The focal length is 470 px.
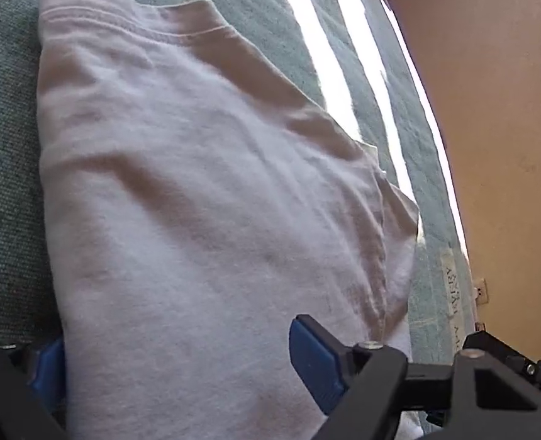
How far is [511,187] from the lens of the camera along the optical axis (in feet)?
4.708

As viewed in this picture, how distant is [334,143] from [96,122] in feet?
0.510

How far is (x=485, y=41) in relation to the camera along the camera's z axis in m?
1.490

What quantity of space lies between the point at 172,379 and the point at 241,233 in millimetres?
62

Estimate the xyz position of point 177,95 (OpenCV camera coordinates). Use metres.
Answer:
(-0.035, -0.047, 0.171)

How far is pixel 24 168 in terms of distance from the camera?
132 mm

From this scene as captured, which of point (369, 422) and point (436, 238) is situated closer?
point (369, 422)

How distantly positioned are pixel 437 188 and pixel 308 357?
0.490m

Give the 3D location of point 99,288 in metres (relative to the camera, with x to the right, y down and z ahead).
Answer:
(-0.047, 0.019, 0.123)

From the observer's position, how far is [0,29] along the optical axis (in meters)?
0.134

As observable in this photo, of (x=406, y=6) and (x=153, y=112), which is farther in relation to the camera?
(x=406, y=6)

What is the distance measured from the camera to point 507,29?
1437 millimetres

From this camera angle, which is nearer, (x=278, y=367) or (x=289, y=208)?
(x=278, y=367)

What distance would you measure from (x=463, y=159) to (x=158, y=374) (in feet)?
5.243

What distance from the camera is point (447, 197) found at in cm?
60.3

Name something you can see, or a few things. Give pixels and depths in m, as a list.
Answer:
- folded white garment (197, 197): 0.160 m

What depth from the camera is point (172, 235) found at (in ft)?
0.484

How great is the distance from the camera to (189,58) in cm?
19.2
